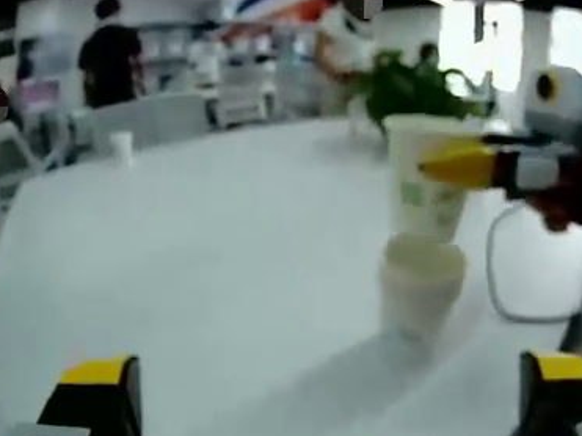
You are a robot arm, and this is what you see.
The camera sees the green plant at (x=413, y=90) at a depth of 0.827 m.
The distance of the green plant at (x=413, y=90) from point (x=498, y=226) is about 0.464 m.
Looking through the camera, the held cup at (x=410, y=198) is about 0.226 m away.
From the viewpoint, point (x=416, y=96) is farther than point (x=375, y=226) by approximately 0.268 m.
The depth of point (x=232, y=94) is 3.309 m.
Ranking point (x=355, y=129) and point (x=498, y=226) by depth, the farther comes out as point (x=355, y=129).
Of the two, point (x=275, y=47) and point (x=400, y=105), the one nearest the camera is point (x=400, y=105).
